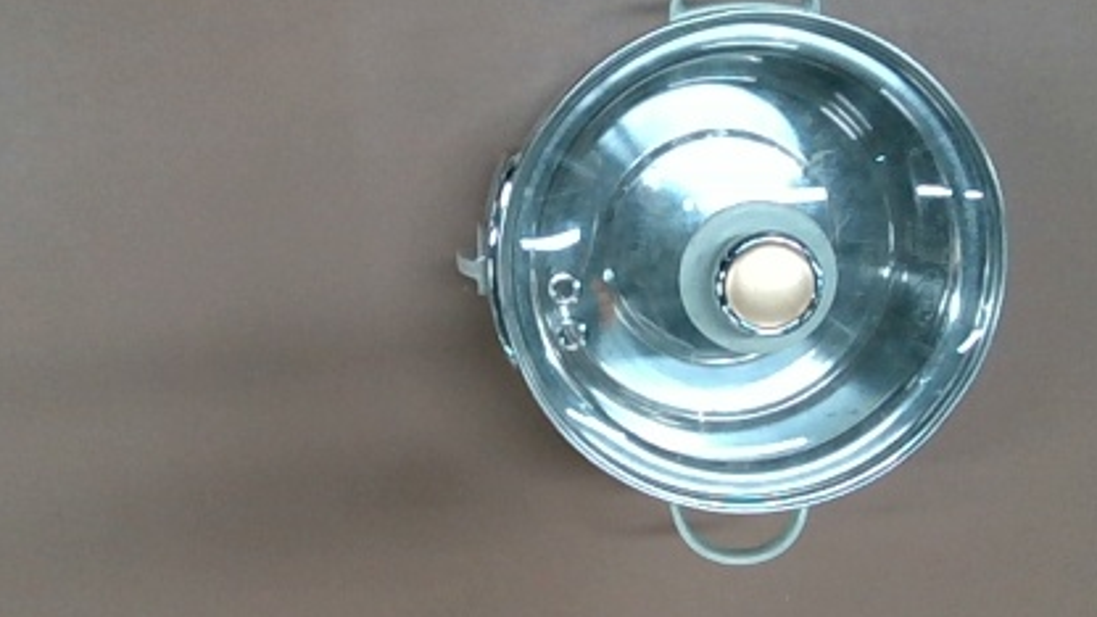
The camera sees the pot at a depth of 17 inches.
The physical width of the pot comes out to 9 inches.
